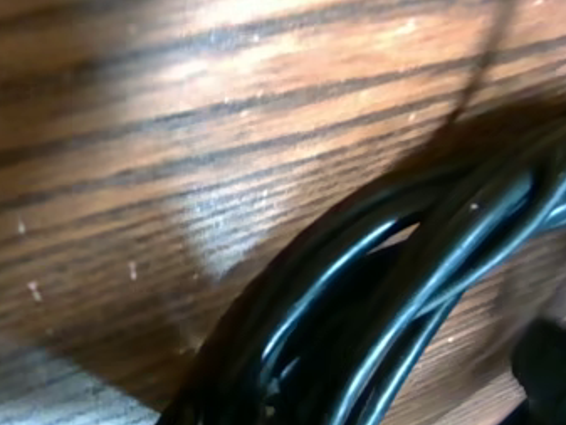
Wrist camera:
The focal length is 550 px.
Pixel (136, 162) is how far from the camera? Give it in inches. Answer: 2.5 inches.
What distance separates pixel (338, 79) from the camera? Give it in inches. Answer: 2.8 inches.
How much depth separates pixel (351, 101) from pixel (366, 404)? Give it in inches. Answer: 1.0 inches.
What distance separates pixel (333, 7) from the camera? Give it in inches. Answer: 2.6 inches.
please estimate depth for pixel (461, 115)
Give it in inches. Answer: 3.4 inches.
